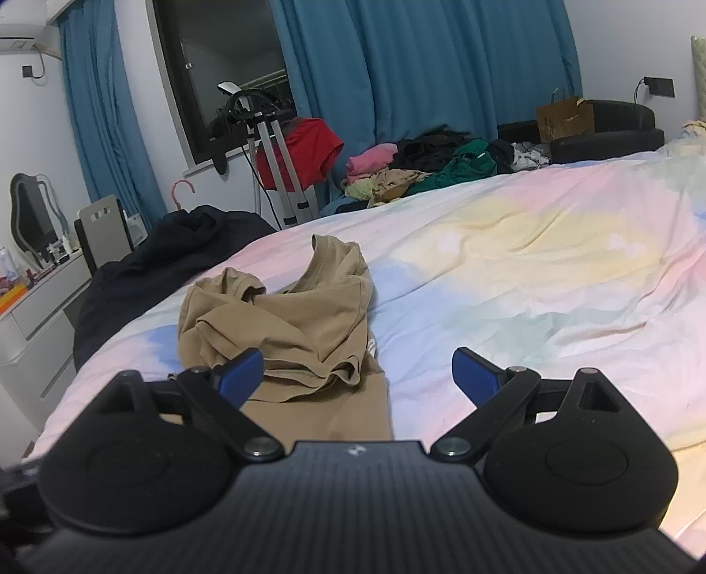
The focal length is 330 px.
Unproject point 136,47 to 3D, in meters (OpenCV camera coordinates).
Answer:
(-1.470, -1.506, 1.363)

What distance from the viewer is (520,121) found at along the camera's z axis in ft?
5.046

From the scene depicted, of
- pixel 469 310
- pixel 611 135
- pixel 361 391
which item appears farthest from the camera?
pixel 611 135

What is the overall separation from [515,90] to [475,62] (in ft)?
0.940

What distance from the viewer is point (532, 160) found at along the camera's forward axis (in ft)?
3.971

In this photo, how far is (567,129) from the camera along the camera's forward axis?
1225mm

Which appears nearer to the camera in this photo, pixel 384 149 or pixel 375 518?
pixel 375 518

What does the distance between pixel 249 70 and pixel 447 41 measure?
1160mm

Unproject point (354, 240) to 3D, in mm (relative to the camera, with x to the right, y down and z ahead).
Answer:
(-10, -61, 555)

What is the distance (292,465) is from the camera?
0.052 meters

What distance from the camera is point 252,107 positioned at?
1021 millimetres

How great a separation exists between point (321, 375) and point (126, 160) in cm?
225.7

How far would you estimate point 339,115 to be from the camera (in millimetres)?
1450

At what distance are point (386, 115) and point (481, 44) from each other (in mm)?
681

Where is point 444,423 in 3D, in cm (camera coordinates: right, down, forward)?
(6.6, 11.6, 23.6)

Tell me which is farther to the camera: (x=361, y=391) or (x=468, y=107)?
(x=468, y=107)

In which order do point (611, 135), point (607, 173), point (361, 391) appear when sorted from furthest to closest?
point (611, 135) → point (607, 173) → point (361, 391)

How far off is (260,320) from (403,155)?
1.176 metres

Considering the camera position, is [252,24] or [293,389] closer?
[293,389]

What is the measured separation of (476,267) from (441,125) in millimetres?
1362

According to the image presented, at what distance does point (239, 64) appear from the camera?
1.600 metres

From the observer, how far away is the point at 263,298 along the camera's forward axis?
0.359m

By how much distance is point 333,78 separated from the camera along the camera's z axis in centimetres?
137.8
